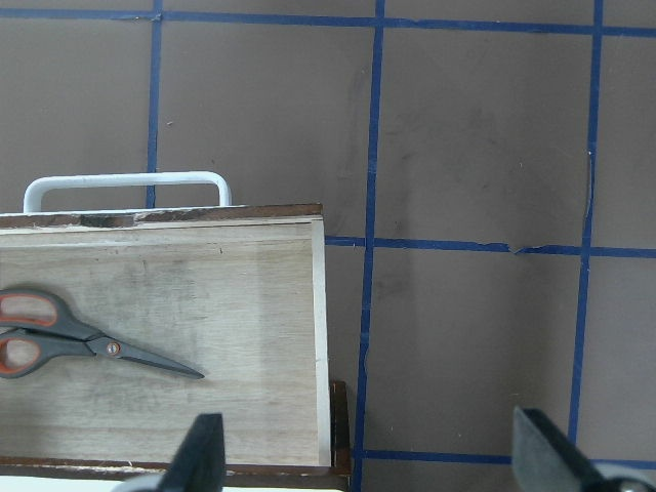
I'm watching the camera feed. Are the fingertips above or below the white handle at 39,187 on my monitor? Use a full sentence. The fingertips appear below the white handle at 39,187 in the image.
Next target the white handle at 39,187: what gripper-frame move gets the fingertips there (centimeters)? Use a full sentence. In gripper coordinates, the offset from the fingertips to the white handle at 39,187 is 24.7 centimeters to the left, 8.3 centimeters up and 22.7 centimeters forward.
